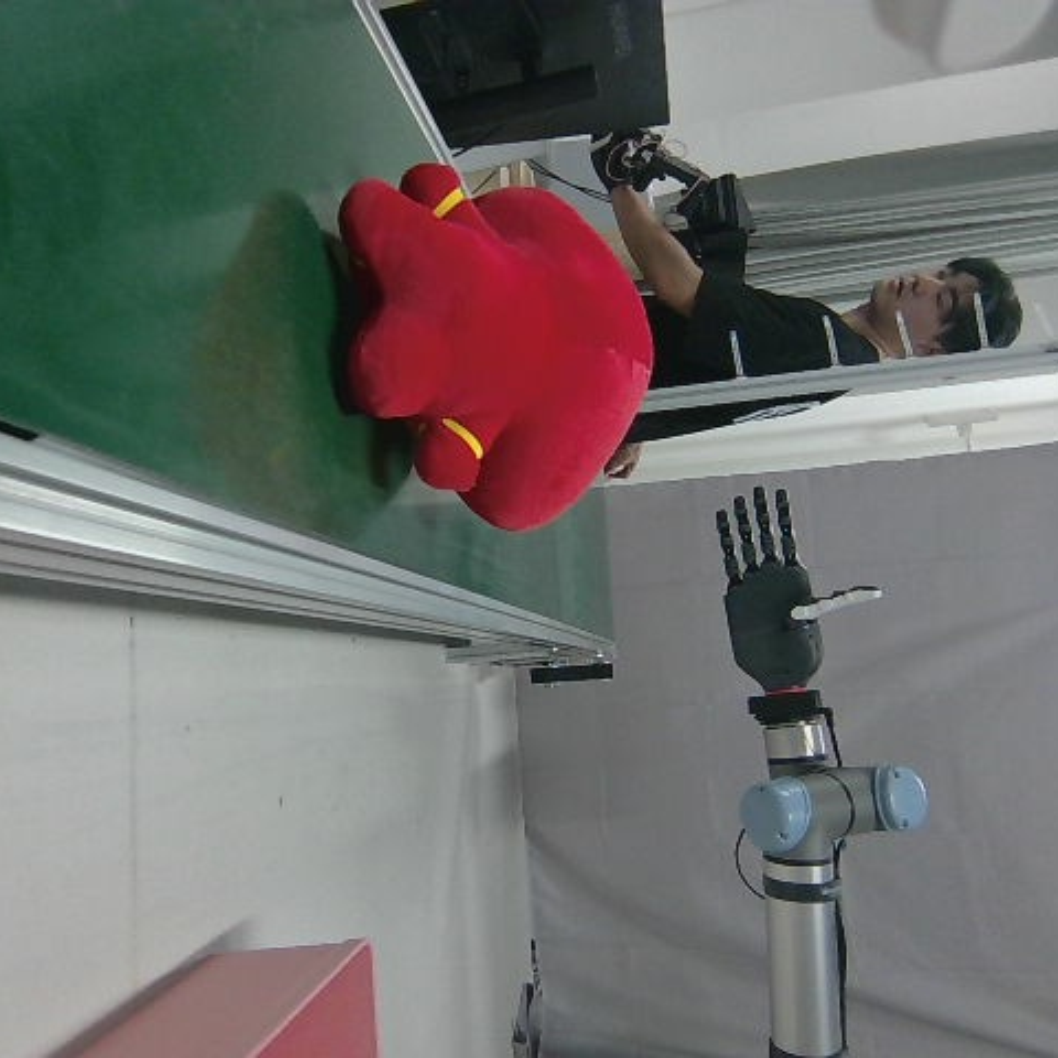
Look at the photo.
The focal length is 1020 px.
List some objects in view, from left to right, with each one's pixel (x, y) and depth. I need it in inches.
red box: [314, 1001], 25.7 in
black monitor: [488, 71], 48.3 in
red plush toy: [516, 347], 16.9 in

